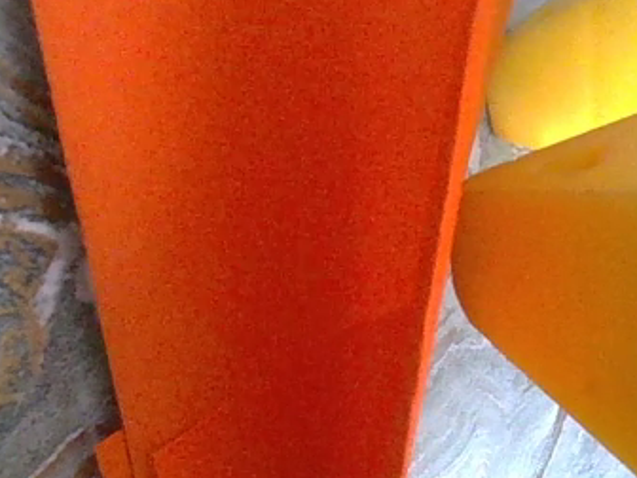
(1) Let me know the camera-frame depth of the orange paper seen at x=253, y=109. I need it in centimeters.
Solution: 7.4 centimeters
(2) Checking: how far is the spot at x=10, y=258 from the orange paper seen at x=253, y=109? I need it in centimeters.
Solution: 2.6 centimeters
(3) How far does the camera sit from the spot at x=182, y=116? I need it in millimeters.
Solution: 71 millimeters
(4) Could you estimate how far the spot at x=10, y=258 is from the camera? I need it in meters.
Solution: 0.066 meters
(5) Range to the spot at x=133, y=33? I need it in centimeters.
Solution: 6.8 centimeters
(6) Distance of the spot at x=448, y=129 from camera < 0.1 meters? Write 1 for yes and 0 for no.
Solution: 1
